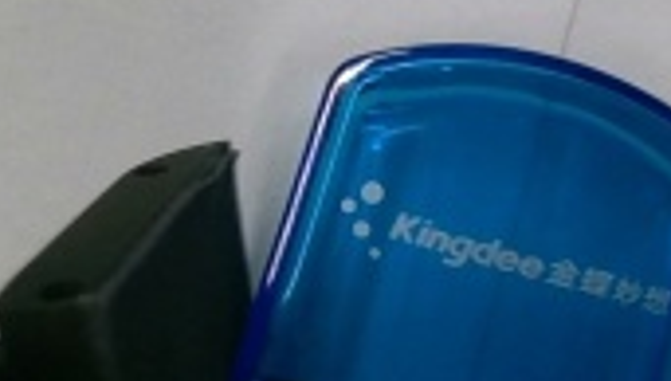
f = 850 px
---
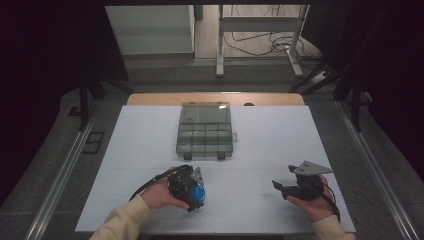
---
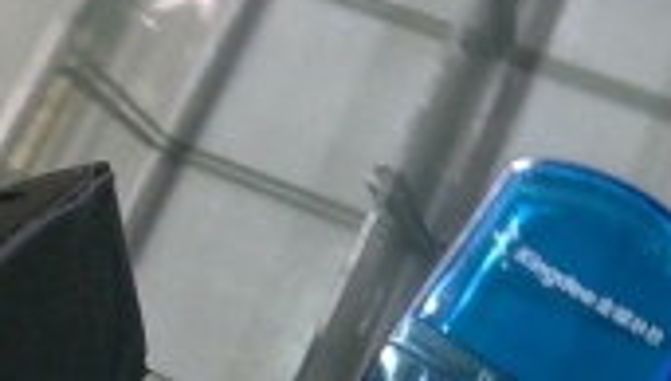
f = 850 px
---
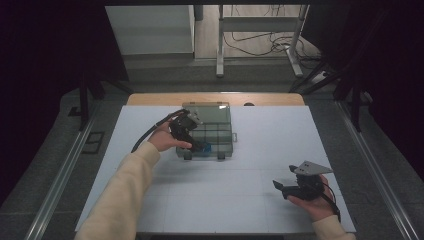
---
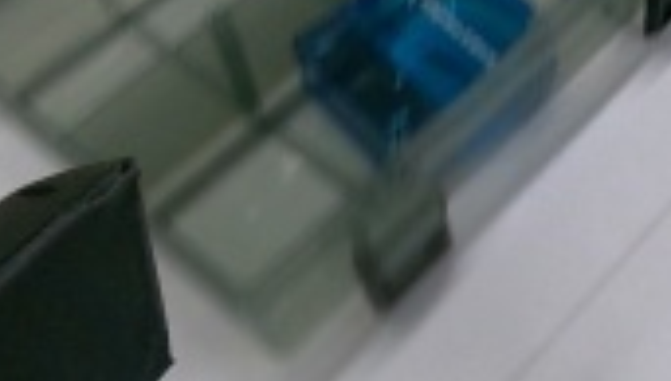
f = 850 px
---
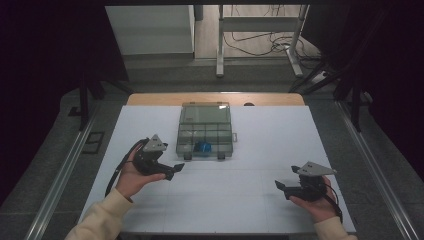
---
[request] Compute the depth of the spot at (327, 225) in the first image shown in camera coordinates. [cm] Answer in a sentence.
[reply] The range from the camera to the spot at (327, 225) in the first image shown is 9.3 cm.
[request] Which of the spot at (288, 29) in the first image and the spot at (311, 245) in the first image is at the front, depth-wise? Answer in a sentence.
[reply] In the depth comparison of the spot at (288, 29) in the first image and the spot at (311, 245) in the first image, the closer one is the spot at (311, 245) in the first image.
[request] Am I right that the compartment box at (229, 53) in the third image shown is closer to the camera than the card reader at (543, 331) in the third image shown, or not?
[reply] no
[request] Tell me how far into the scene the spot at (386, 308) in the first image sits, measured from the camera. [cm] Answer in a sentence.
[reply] The picture puts the spot at (386, 308) in the first image at a depth of 9.0 cm.
